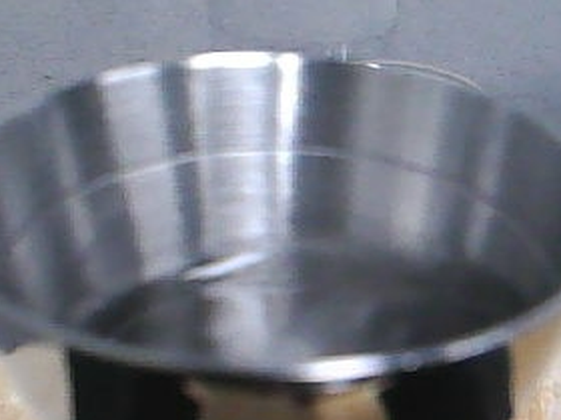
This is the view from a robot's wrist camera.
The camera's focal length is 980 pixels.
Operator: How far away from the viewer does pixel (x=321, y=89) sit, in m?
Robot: 0.09
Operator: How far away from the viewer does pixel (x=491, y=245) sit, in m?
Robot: 0.09
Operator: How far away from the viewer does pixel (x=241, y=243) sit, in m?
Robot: 0.10
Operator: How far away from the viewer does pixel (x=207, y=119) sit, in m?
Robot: 0.09
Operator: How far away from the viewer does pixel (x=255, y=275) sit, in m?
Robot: 0.10
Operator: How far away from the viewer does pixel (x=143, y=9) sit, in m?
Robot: 0.54
